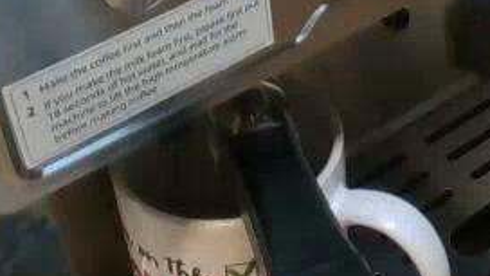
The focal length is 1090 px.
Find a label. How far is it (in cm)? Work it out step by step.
Pixel: (80, 98)
Edge pixels: (12, 130), (269, 11)
Span in pixels = √((269 − 12)² + (130 − 11)²) = 283 px
True span ≈ 6.7 cm
Depth = focal length × true span ÷ span in pixels = 1090 × 6.7 ÷ 283 = 25.8 cm
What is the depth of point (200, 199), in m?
0.352
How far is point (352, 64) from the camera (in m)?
0.477
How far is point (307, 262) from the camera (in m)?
0.270
